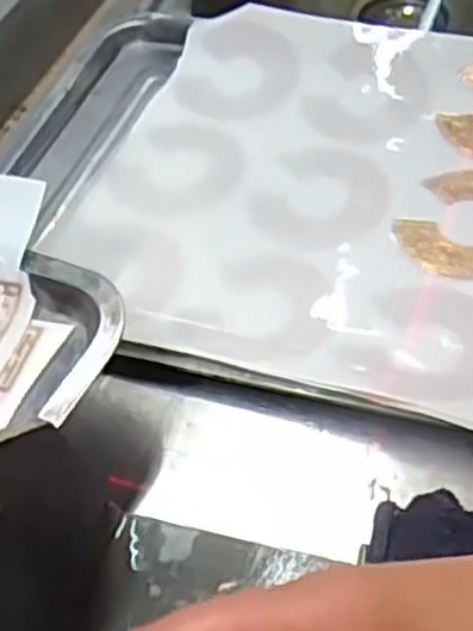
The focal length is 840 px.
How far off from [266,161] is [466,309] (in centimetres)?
17.2

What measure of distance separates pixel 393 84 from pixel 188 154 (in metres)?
0.14

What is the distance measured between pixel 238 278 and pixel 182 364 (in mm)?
73

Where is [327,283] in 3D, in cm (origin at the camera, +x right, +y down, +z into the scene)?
(5.2, -1.8, 47.1)

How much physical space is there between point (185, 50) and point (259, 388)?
0.31m

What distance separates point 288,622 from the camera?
0.18 m

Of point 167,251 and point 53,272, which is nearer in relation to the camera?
point 53,272

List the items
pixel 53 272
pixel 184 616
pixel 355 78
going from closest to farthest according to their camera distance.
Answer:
1. pixel 184 616
2. pixel 53 272
3. pixel 355 78

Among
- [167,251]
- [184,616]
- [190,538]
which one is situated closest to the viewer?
[184,616]

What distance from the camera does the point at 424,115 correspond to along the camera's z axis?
0.54 metres

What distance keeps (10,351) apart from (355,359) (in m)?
0.17

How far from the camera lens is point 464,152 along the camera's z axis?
20.45 inches

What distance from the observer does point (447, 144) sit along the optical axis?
0.52 metres

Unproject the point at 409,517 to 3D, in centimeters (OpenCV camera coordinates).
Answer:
(6.7, 7.8, 32.3)

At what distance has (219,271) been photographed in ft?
1.61

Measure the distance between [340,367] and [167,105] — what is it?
263mm

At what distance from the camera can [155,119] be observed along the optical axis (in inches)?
22.78

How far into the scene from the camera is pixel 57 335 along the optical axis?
0.41 meters

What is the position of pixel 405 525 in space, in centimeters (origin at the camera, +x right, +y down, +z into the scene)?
(6.6, 8.1, 32.1)

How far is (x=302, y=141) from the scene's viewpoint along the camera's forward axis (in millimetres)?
549

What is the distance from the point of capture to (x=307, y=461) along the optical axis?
17.32 inches

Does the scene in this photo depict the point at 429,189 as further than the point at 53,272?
Yes
